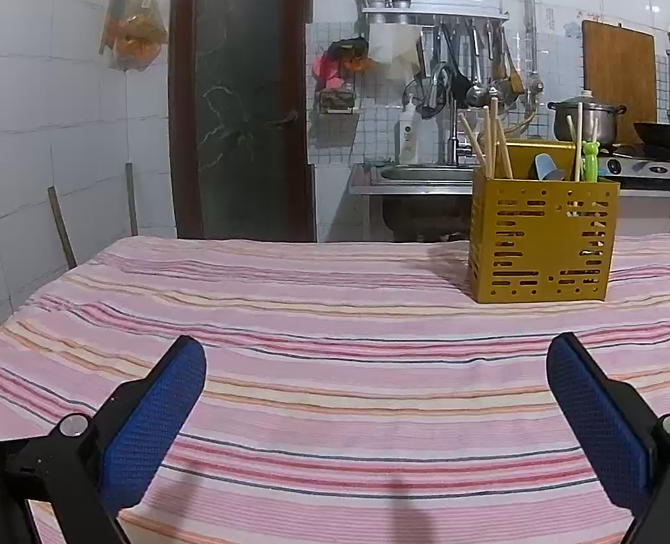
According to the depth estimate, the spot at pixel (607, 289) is 0.40 m from the camera.
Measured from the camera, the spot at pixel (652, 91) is 1.39 m away.
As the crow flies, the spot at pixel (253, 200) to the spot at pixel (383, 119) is 0.66 m.
